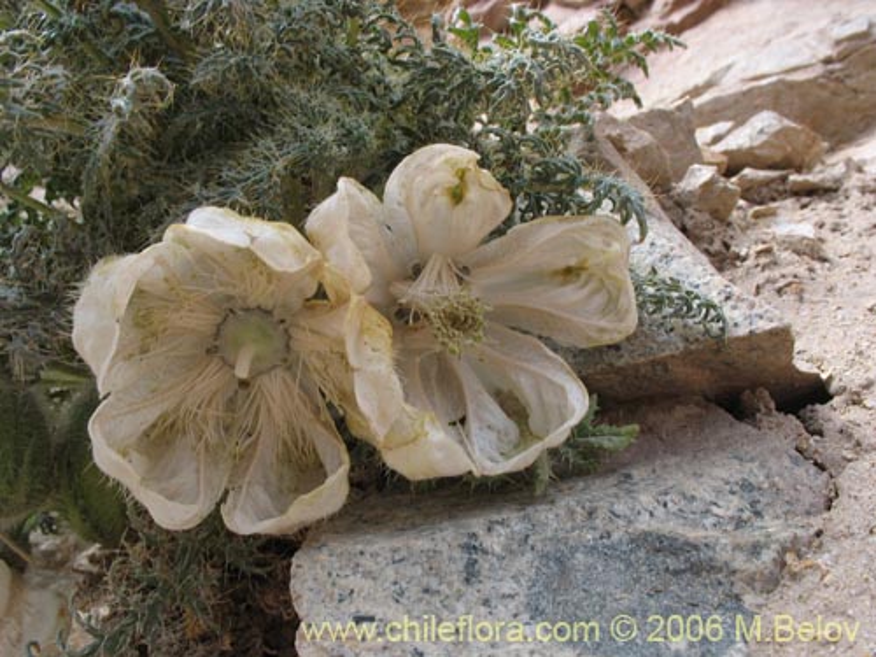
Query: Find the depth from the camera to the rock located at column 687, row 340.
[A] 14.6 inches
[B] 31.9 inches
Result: [A]
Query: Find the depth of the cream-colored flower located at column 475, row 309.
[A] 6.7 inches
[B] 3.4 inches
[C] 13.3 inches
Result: [C]
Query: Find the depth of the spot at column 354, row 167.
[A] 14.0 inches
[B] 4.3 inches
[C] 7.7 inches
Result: [A]
